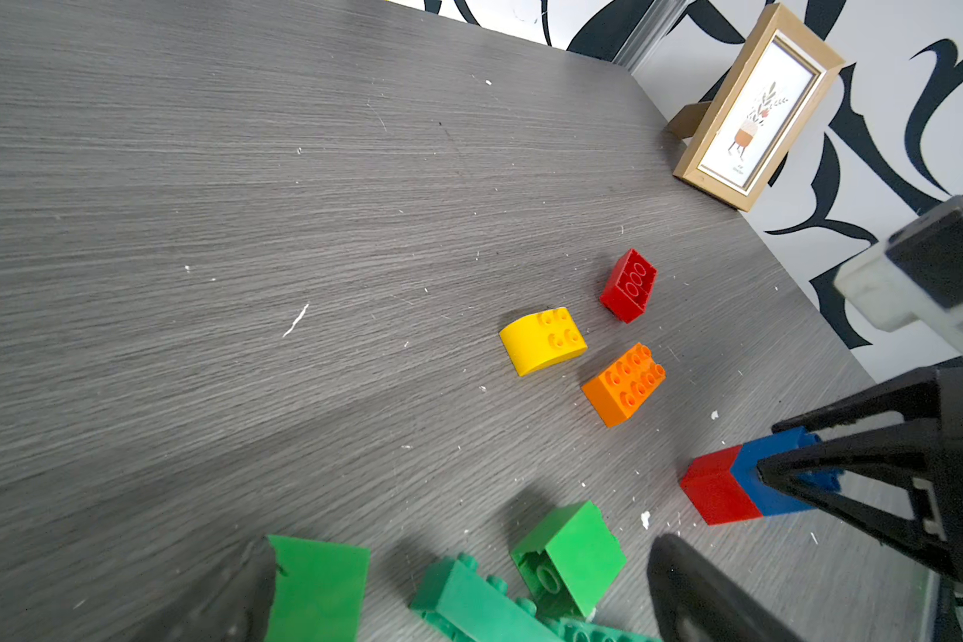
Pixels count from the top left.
Prompt: Next target the long green brick located at 462,603: what gripper-frame move gets the fingertips there? Round it. Reply in plain English.
Response: I can touch the long green brick located at 462,603 with my fingertips by moving 0 centimeters right, 7 centimeters down and 3 centimeters forward.

Prompt: Can you confirm the blue brick located at 774,503 lies to the right of the end effector?
Response: yep

Prompt: How far is it, along the gripper's heading, from the fingertips to the blue brick located at 774,503? Round it. Reply in plain English.
Response: The axial distance from the jaws to the blue brick located at 774,503 is 11 centimeters.

